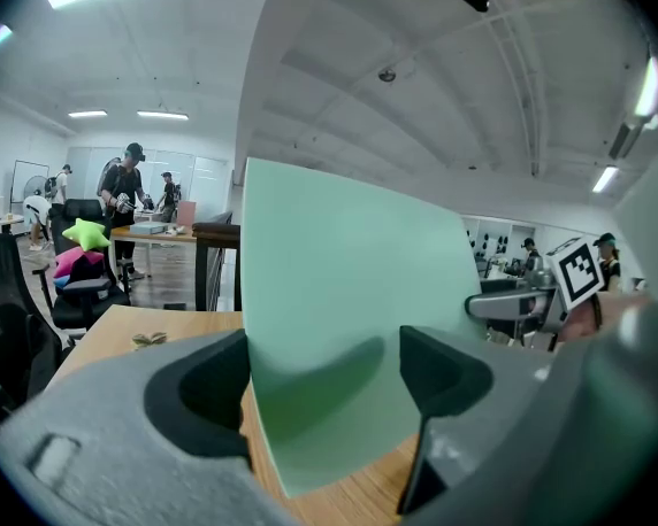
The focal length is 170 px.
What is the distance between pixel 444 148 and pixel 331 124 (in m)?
3.051

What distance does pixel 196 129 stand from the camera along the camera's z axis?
2.965 meters

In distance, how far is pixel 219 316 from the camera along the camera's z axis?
1.528 ft

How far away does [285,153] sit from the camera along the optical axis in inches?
190.78

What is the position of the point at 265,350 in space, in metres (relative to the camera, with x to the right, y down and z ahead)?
(-0.029, 0.042, 0.075)

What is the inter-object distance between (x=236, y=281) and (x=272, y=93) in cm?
392.0

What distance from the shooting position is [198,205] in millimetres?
3555

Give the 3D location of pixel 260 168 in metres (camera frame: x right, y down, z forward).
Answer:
(-0.042, -0.058, 0.093)

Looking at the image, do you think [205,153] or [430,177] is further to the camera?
[430,177]

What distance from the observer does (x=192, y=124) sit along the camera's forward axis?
2.826 meters

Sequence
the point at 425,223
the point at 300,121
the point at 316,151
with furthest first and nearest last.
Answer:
the point at 316,151 > the point at 300,121 > the point at 425,223

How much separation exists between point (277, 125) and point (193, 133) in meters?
2.237

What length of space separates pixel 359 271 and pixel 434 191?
6.670 meters

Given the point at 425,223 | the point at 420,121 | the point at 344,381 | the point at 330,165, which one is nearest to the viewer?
the point at 344,381

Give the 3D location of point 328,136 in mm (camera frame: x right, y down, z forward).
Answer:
(-7, -3349, 3876)

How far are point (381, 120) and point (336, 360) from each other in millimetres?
4529

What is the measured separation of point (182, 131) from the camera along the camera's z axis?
111.24 inches

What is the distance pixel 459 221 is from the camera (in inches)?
6.64

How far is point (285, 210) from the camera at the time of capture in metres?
0.094

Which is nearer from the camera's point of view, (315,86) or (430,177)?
(315,86)

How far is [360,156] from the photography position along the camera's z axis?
483.8 cm

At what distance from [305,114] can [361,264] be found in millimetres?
4459

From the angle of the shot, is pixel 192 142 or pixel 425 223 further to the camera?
pixel 192 142
